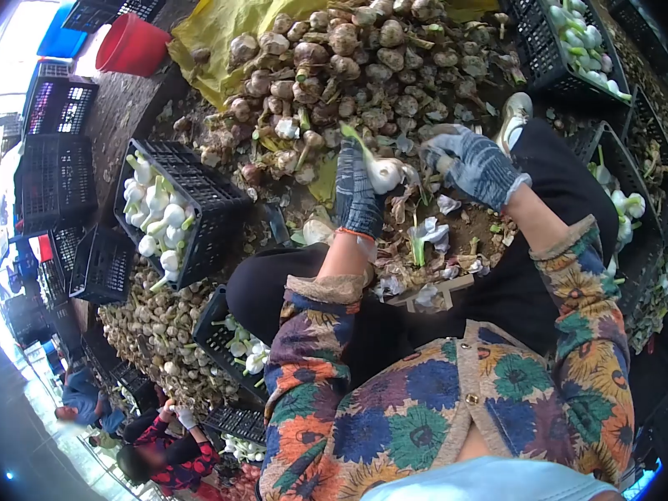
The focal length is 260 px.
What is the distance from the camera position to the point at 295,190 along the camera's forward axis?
73.1 centimetres

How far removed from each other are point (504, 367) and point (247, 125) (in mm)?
777

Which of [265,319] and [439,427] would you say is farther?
[265,319]

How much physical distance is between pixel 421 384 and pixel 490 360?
0.084 meters

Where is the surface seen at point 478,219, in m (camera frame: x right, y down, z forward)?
(0.403, -0.086, 0.631)

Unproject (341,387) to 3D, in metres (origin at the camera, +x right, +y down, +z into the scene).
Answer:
(0.011, 0.190, 0.320)

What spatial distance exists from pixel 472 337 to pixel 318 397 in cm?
23.8

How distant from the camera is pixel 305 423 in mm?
219

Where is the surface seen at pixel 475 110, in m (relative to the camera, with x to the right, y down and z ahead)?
(0.393, -0.385, 0.552)

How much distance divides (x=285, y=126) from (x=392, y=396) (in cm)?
59.7

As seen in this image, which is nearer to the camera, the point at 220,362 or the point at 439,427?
the point at 439,427

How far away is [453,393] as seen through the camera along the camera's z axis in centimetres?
21.1

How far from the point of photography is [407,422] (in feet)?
0.638

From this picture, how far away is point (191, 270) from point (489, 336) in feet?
2.491

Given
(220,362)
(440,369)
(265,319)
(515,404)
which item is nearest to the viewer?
(515,404)

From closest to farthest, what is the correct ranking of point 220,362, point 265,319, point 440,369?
1. point 440,369
2. point 265,319
3. point 220,362

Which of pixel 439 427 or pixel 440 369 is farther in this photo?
pixel 440 369

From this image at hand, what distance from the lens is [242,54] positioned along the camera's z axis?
477 millimetres

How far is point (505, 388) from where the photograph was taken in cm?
18.8

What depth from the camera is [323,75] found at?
1.700ft

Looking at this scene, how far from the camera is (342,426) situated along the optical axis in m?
0.218

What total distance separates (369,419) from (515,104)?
747mm

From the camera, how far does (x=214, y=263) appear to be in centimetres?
80.8
